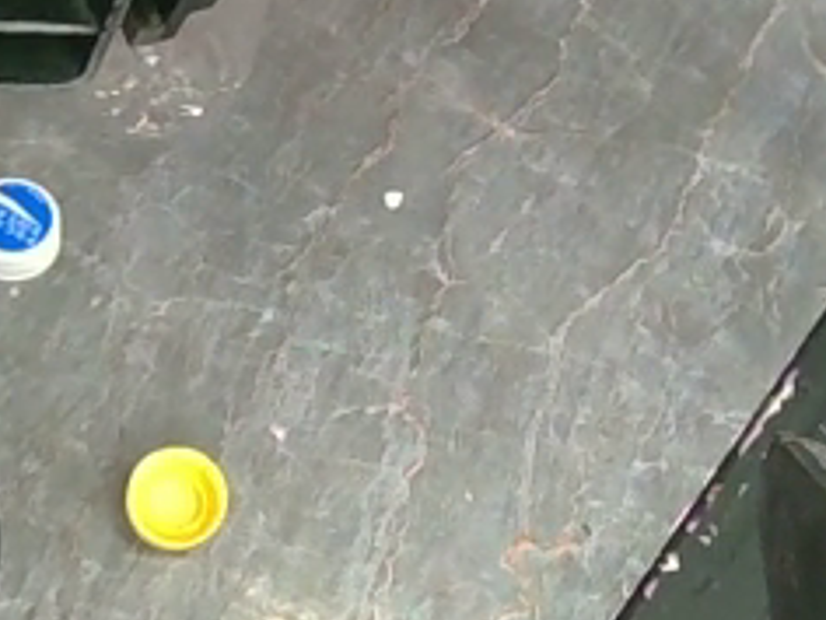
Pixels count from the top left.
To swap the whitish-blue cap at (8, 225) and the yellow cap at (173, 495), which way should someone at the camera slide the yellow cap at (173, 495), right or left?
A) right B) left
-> B
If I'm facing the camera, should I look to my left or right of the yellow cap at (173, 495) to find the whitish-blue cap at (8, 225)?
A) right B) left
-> A
